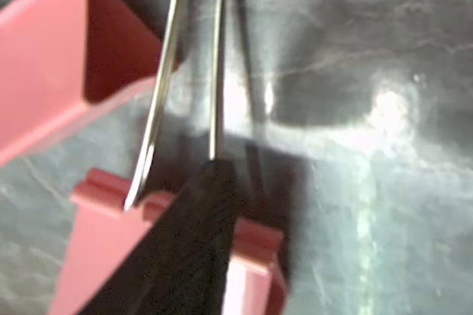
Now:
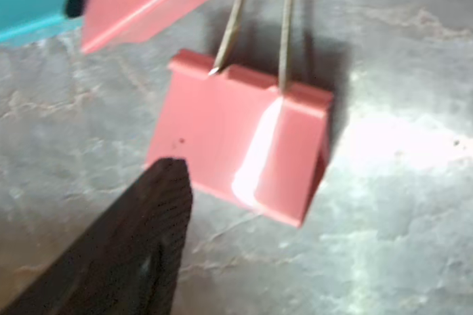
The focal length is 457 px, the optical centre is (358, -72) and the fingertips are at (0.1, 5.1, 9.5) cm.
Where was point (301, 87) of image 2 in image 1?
[245, 222]
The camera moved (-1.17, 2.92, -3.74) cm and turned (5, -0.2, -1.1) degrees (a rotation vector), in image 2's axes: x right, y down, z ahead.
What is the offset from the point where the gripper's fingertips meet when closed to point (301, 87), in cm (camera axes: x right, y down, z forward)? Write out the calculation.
Same point in image 1: (245, 222)
Lens distortion: small
Without the rotation = (245, 222) rotated by (-5, 0.2, 1.1) degrees = (233, 279)
Shift in y = 279 − 87 = 192 px
Pixels from centre = 279 − (-72) = 351 px
Depth = (focal length × move down − pixels from centre × move ahead) ÷ shift = (457 × 2.92 − 351 × (-3.74)) ÷ 192 = (1334.44 − (-1312.74)) ÷ 192 = 2647.18 ÷ 192 = 13.8 cm
Right of the camera ≈ -1.7 cm
Down from the camera ≈ 4.5 cm
From the fingertips = (right, down, depth) − fingertips = (-1.7, 4.5, 13.8) − (0.1, 5.1, 9.5) = (-1.8, -0.6, 4.3) cm
Would the fingertips close on that exact spot? no
